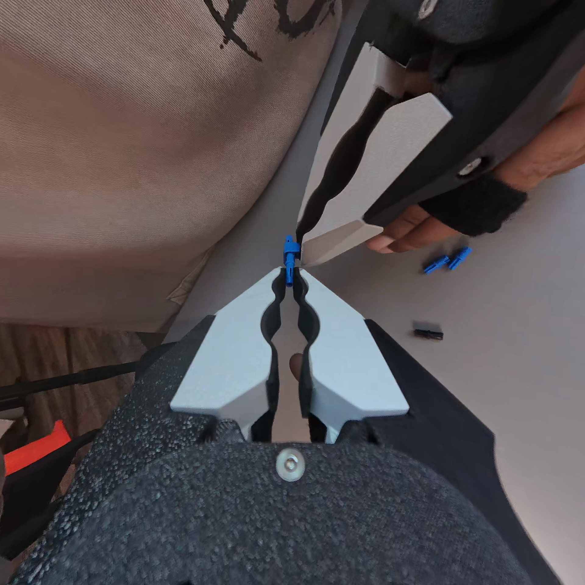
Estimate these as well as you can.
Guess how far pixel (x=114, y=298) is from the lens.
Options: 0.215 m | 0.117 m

0.215 m

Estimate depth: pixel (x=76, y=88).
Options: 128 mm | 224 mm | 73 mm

128 mm

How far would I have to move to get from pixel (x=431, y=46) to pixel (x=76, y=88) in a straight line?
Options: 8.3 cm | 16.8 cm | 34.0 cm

16.8 cm

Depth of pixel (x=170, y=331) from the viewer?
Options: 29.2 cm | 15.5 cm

29.2 cm

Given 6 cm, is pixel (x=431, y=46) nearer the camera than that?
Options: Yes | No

No

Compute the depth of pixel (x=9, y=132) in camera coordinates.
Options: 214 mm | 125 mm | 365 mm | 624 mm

125 mm

